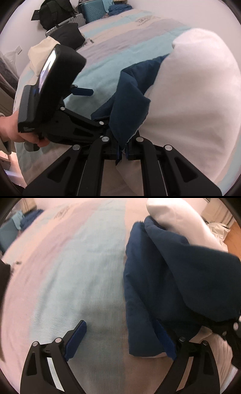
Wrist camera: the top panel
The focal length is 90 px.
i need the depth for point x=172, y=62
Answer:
Looks like 13.3 centimeters.
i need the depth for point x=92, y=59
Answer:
Looks like 28.0 centimeters.
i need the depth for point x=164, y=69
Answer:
Looks like 14.0 centimeters.
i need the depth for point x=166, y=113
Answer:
Looks like 12.5 centimeters.
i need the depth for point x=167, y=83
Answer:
Looks like 13.1 centimeters.
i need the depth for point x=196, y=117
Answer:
Looks like 9.9 centimeters.
